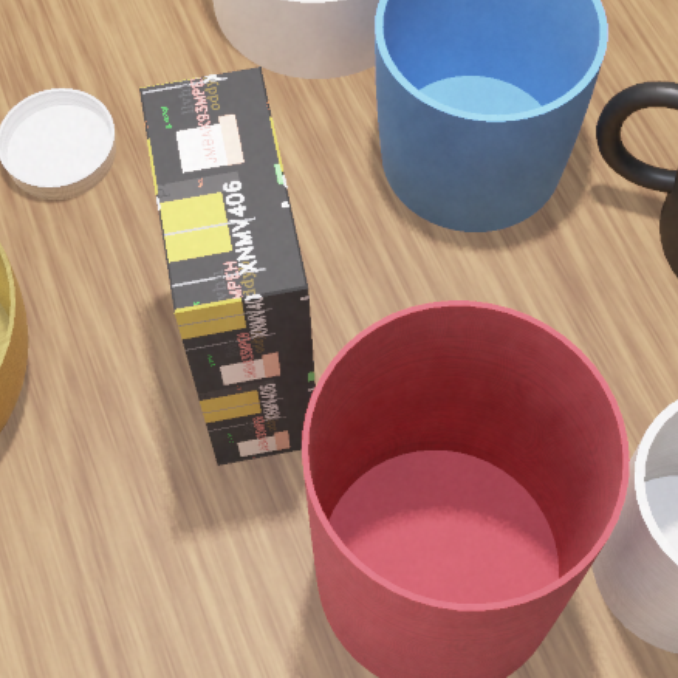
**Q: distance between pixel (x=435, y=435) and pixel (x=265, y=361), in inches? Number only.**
3.6

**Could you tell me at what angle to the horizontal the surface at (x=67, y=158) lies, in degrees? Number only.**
0

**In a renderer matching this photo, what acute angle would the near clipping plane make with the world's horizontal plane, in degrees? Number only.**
25

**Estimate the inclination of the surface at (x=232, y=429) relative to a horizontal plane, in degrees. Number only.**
90

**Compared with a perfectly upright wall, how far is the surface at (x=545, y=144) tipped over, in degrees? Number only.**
2

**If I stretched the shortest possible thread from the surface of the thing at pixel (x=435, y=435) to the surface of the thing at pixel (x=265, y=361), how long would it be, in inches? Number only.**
0.8

